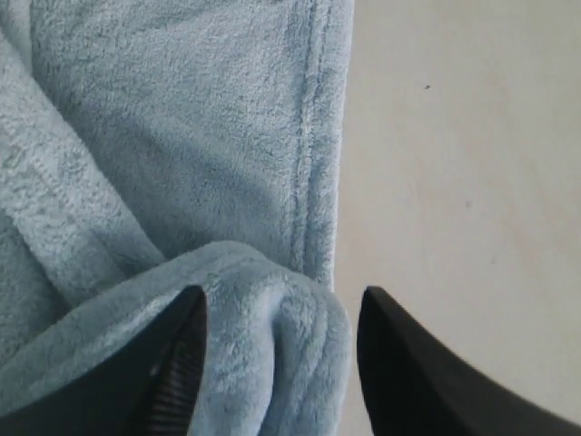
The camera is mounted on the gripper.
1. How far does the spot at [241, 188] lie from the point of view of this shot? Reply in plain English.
The distance from the camera to the spot at [241, 188] is 0.236 meters.
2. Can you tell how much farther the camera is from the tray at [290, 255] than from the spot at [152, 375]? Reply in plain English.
I'd need a view that shows the tray, and this one doesn't.
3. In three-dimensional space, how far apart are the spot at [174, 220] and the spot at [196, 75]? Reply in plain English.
The actual distance between the spot at [174, 220] and the spot at [196, 75] is close to 0.075 meters.
